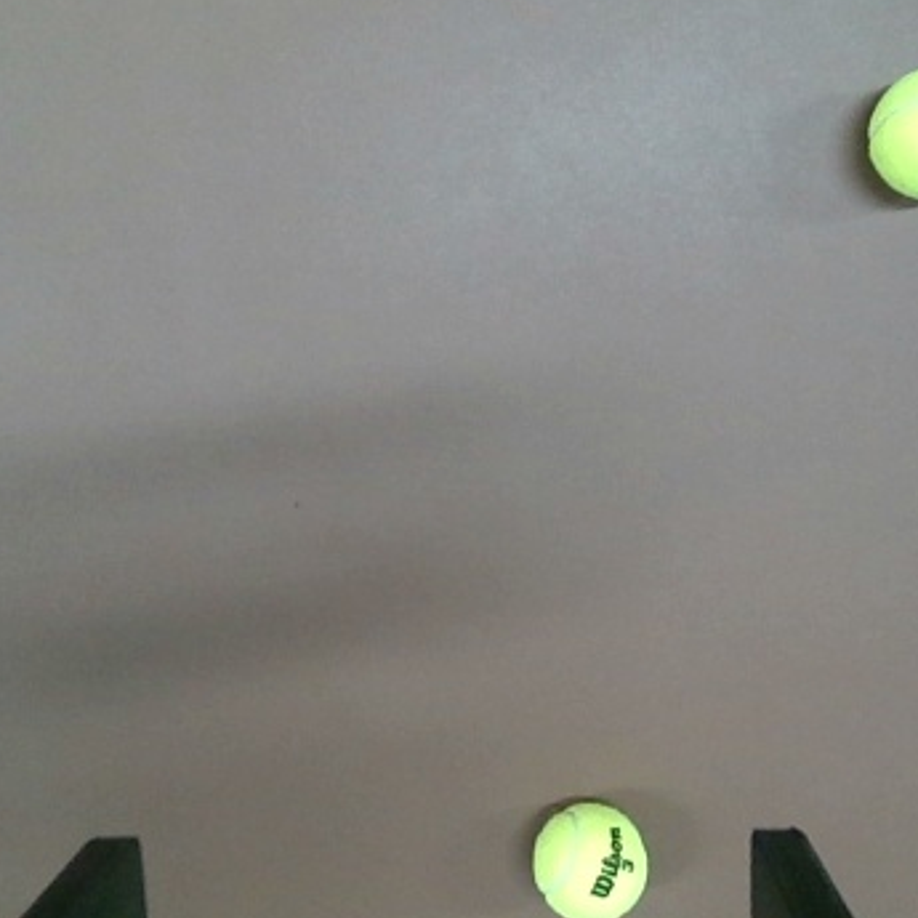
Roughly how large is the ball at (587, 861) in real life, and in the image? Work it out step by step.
Real span: about 6.9 cm
Opposite edges: (545, 819), (632, 906)
Span in the image = sqrt((632 - 545)^2 + (906 - 819)^2) = 123 px
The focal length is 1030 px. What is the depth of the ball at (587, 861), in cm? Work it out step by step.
Distance from the camera = focal length * real span / span in the image = 1030 * 6.9 / 123 = 57.8 cm
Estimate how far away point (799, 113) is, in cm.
55.6
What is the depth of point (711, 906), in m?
0.660
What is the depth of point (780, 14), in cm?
54.5
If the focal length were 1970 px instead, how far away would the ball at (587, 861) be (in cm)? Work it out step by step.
Distance from the camera = focal length * real span / span in the image = 1970 * 6.9 / 123 = 110.5 cm
